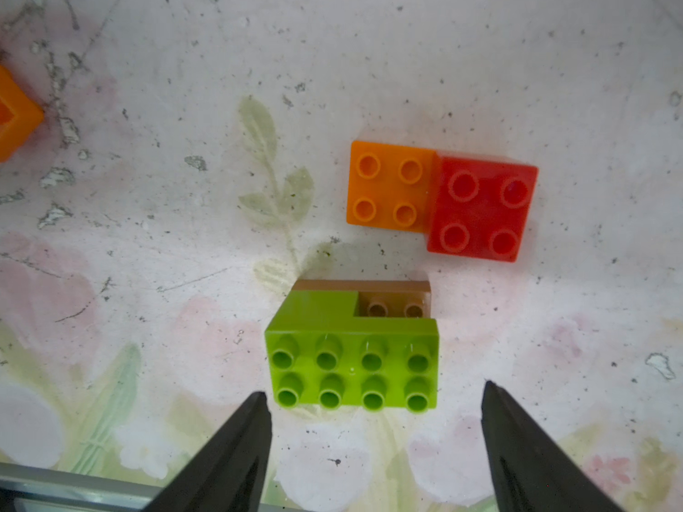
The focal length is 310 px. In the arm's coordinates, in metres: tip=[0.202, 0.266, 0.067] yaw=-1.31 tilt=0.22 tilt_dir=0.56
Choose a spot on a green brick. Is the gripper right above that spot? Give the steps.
Green brick: pixel (343, 359)
Where the gripper would land: (379, 373)
Error right in the image ≈ -0.013 m
Error up in the image ≈ 0.003 m
Image right, in the arm's axes = (cos(yaw), sin(yaw)) = (cos(-1.31), sin(-1.31)) = (0.258, -0.966)
Image up, in the arm's axes = (-sin(yaw), cos(yaw)) = (0.966, 0.258)
Move = error right × image right + error up × image up = -0.013 × (0.258, -0.966) + 0.003 × (0.966, 0.258) = (0.000, 0.013) m
Target = tip + move = (0.202, 0.266) + (0.000, 0.013) = (0.202, 0.279) m
Length of the move = √(0.000² + 0.013²) = 0.013 m
Lined up (within 0.02 m)? 0.013 < 0.02, so yes
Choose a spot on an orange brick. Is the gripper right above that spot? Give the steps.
Orange brick: pixel (389, 174)
Where the gripper would land: (379, 373)
Error right in the image ≈ 0.002 m
Error up in the image ≈ 0.063 m
Image right, in the arm's axes = (cos(yaw), sin(yaw)) = (cos(-1.31), sin(-1.31)) = (0.258, -0.966)
Image up, in the arm's axes = (-sin(yaw), cos(yaw)) = (0.966, 0.258)
Move = error right × image right + error up × image up = 0.002 × (0.258, -0.966) + 0.063 × (0.966, 0.258) = (0.061, 0.014) m
Target = tip + move = (0.202, 0.266) + (0.061, 0.014) = (0.263, 0.280) m
Length of the move = √(0.061² + 0.014²) = 0.063 m
Lined up (within 0.02 m)? 0.063 ≥ 0.02, so no
